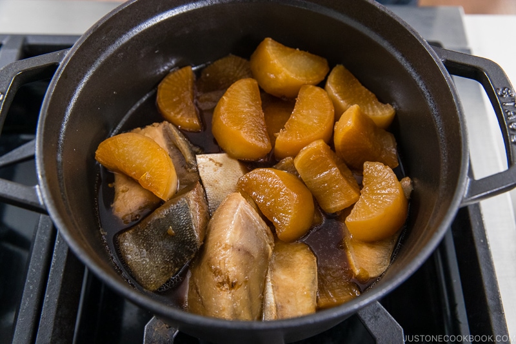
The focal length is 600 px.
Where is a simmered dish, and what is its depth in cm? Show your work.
Position in the image: (258, 188)
Opposite edges: (100, 216), (397, 162)
Apparent size = sqrt((397 - 100)^2 + (216 - 162)^2) = 302 px
Physical size ≈ 20.5 cm
Distance = focal length * physical size / apparent size = 600 * 20.5 / 302 = 40.7 cm
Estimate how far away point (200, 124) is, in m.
0.45
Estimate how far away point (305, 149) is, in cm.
40.5
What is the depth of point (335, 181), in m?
0.40
